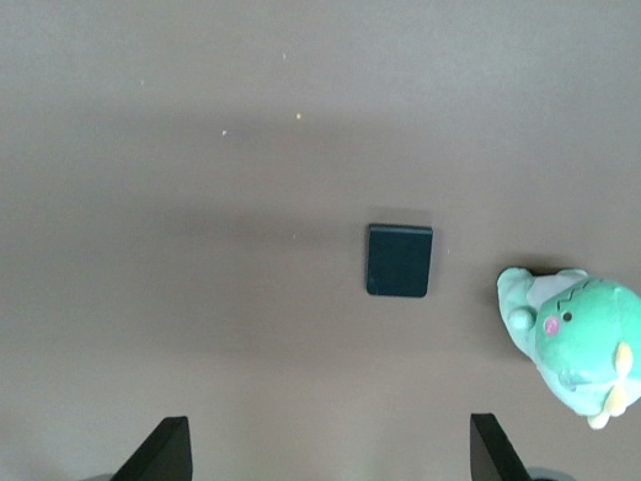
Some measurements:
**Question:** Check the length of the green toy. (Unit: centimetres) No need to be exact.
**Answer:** 15 cm

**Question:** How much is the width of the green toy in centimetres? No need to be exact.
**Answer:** 10 cm

